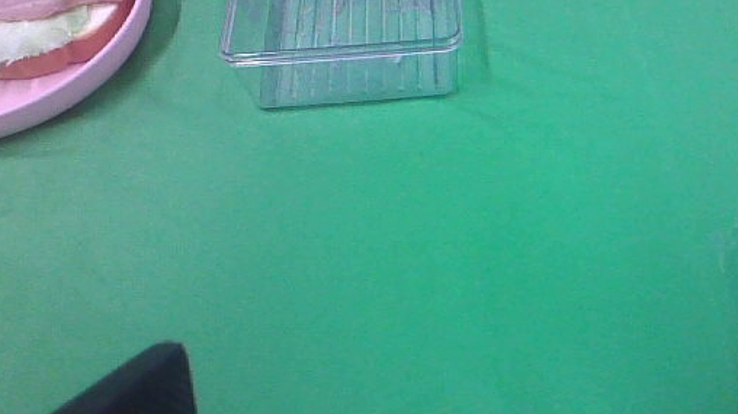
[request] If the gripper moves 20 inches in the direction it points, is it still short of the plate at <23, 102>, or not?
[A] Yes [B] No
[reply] [B]
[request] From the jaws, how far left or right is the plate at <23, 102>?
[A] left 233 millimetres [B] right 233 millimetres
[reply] [A]
